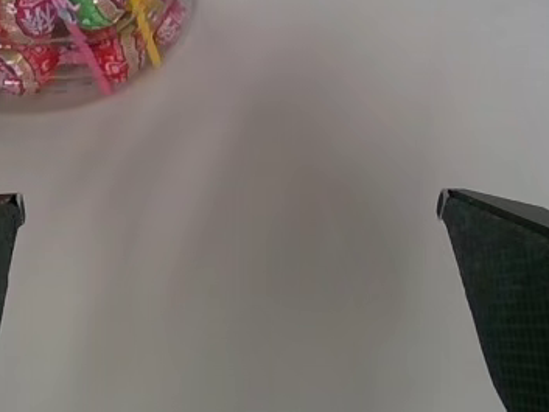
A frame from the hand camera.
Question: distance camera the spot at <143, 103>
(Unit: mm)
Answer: Approximately 244 mm.

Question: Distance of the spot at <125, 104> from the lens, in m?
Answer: Approximately 0.243 m.

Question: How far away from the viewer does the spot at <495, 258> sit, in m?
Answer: 0.090 m or so.

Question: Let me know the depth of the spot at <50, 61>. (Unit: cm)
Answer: I'd estimate 21.3 cm.

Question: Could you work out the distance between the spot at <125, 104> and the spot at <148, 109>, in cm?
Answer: approx 1.0 cm

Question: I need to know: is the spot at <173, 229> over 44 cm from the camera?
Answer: nope

